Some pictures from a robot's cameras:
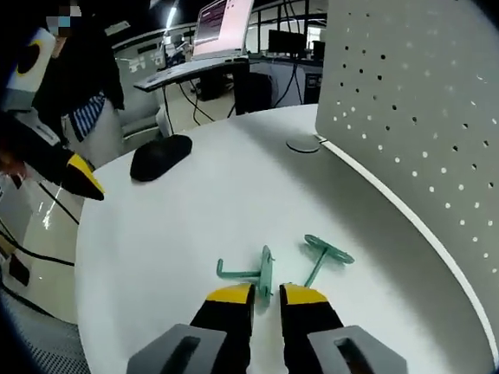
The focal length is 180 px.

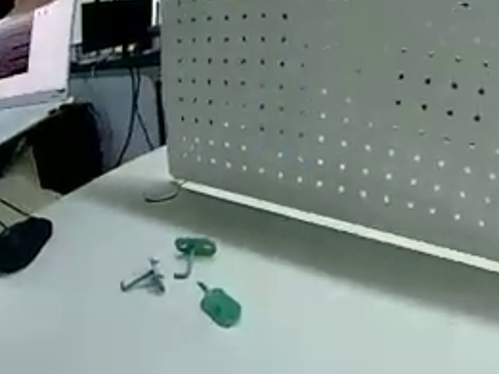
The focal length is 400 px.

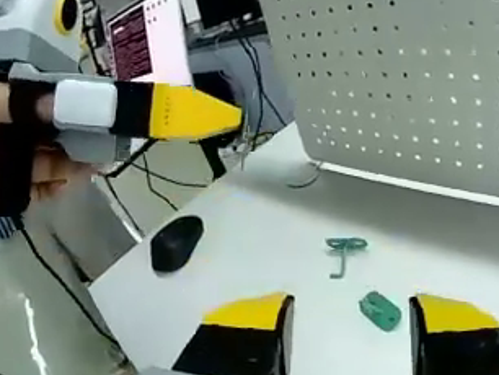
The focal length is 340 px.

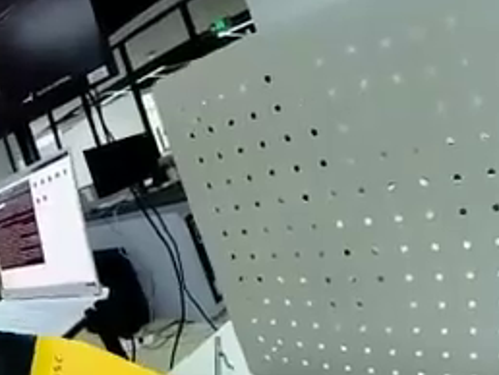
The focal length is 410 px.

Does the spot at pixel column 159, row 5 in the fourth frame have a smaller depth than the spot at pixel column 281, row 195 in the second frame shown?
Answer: no
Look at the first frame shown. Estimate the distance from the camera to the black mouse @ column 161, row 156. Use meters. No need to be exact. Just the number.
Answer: 0.23
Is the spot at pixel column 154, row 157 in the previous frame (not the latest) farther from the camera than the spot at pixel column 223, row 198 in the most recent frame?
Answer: yes
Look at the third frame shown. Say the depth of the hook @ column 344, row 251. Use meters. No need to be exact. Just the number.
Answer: 0.36
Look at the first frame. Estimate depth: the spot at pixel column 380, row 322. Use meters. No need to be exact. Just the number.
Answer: 0.08
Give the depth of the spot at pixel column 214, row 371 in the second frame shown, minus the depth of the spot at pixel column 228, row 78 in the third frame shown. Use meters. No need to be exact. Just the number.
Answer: -2.24
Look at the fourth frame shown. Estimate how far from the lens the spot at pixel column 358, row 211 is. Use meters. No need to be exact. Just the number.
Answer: 0.32
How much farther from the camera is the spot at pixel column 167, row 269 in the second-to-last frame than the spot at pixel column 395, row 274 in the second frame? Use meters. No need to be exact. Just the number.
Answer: 0.08
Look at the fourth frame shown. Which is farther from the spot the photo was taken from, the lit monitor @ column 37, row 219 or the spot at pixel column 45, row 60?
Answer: lit monitor @ column 37, row 219
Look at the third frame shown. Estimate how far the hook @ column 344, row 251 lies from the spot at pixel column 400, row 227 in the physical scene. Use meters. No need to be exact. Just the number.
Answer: 0.07
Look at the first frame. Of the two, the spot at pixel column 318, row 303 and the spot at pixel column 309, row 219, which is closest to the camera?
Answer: spot at pixel column 318, row 303
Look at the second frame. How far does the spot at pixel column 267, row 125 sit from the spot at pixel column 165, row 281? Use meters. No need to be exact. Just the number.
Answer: 0.20
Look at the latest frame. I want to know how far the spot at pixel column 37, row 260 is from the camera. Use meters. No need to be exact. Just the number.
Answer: 0.68
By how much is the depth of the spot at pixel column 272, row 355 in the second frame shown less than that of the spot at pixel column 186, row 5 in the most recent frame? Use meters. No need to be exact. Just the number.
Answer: 3.53
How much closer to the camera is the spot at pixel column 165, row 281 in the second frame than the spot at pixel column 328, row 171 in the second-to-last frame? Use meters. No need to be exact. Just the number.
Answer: 0.11
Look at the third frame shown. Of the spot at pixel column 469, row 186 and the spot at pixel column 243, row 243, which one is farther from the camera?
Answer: spot at pixel column 243, row 243
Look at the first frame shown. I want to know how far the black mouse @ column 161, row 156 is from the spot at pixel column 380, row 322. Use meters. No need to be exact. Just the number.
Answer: 0.30
